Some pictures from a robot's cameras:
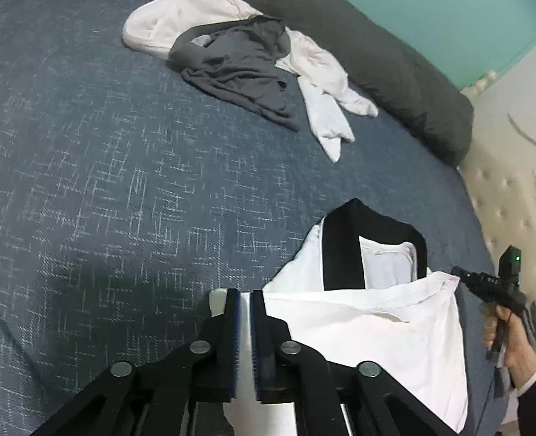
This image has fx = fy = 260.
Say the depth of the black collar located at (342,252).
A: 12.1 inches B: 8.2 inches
B
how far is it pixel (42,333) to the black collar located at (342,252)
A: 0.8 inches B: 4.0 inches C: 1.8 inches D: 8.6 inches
D
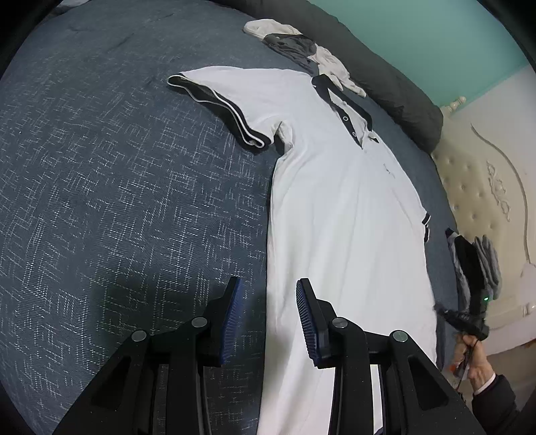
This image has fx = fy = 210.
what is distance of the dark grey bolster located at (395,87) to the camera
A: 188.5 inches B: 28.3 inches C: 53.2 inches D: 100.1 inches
B
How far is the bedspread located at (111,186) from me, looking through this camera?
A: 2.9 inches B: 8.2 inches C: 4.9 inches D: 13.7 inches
C
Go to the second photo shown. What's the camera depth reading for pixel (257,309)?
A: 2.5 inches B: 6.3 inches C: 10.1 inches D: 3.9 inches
B
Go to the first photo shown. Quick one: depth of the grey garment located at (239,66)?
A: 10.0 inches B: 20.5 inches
A
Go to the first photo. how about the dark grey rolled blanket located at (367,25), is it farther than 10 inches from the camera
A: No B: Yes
B
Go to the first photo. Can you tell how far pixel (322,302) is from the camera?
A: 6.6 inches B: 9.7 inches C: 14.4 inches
A
